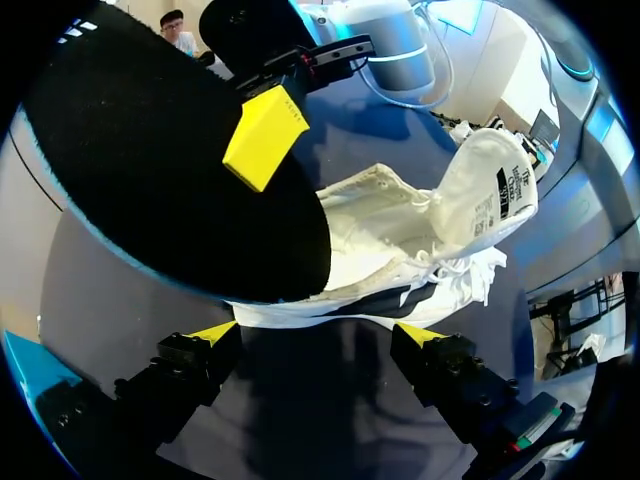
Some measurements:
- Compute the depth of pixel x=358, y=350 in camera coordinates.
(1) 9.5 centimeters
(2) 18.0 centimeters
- (2) 18.0 centimeters
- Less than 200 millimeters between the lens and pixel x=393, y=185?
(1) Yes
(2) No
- (1) Yes
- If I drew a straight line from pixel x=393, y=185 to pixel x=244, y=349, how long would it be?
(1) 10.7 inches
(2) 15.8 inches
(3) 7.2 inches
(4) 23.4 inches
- (3) 7.2 inches
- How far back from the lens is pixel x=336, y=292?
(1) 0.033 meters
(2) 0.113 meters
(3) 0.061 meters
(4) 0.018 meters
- (2) 0.113 meters
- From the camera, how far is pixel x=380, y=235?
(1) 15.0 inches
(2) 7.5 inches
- (2) 7.5 inches
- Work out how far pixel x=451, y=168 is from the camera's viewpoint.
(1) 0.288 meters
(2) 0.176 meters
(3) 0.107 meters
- (3) 0.107 meters
